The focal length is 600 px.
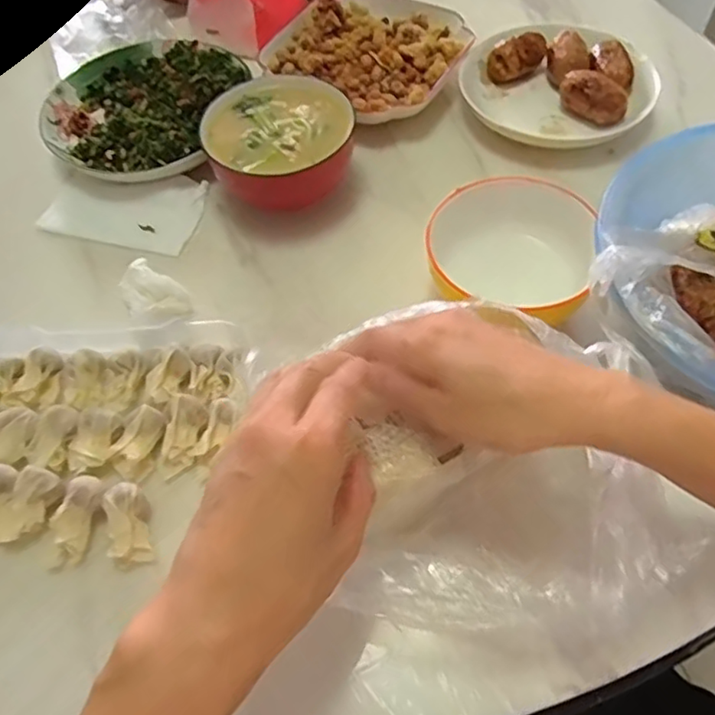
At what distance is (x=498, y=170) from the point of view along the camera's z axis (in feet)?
1.794

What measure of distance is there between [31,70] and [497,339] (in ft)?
2.078

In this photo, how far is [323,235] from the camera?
0.519 metres

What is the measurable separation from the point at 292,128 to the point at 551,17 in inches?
14.68

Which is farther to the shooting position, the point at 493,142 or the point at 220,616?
the point at 493,142

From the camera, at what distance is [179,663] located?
0.217 m

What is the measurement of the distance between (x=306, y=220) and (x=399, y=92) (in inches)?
6.28

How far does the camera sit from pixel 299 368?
0.291m

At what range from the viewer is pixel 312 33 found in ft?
2.010

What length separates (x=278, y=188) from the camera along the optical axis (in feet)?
1.709

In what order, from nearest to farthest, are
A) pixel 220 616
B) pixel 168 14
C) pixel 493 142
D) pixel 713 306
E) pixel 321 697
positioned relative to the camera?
pixel 220 616 → pixel 321 697 → pixel 713 306 → pixel 493 142 → pixel 168 14

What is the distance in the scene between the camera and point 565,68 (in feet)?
1.874

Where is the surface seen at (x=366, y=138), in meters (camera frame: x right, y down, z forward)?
(0.008, -0.209, 0.572)

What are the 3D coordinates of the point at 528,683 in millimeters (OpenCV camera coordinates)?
(93, 177, 326)

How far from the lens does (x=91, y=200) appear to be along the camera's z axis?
1.776ft

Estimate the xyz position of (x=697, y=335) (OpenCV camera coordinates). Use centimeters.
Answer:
(20.0, -1.3, 35.4)

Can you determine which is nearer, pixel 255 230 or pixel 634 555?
pixel 634 555

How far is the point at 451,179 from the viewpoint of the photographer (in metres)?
0.548

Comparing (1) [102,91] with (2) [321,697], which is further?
(1) [102,91]

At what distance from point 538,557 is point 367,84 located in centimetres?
44.5

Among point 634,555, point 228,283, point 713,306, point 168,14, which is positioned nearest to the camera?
point 634,555

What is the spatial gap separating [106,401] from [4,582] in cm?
13.1

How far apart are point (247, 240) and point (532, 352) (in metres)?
0.306
